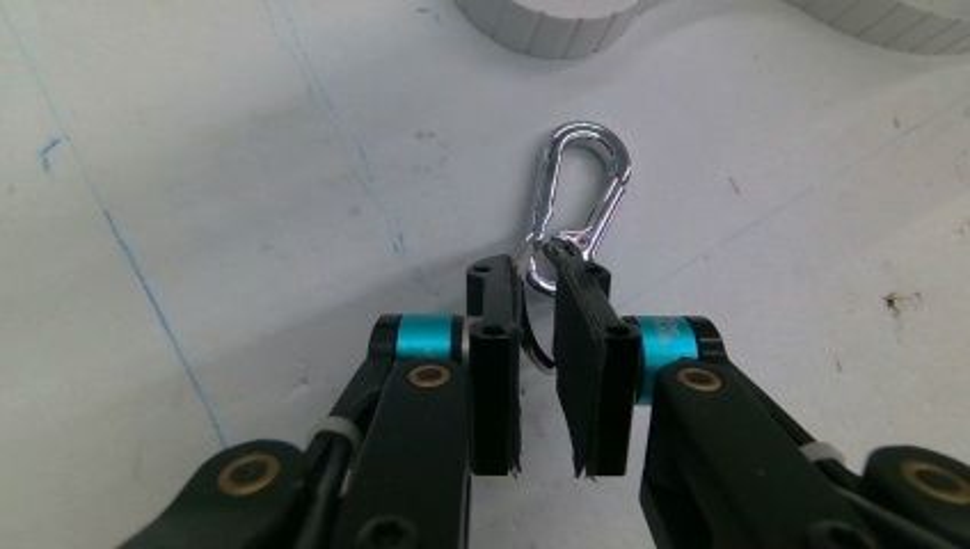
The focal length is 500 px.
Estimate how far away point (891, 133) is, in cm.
15.4
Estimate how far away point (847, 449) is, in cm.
13.3
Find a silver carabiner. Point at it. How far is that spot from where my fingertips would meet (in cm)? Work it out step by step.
Where the fingertips would meet: at (527, 307), depth ~ 11.4 cm
Silver carabiner: at (579, 133), depth ~ 13.1 cm
Ahead = object depth - fingertip depth = 13.1 - 11.4 = 1.7 cm
Right of the fingertips ~ 1.5 cm
Down from the fingertips ~ -4.5 cm
Distance = sqrt(ahead**2 + right**2 + down**2) = sqrt(1.7**2 + 1.5**2 + (-4.5)**2) = 5.0 cm
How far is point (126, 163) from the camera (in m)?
0.111
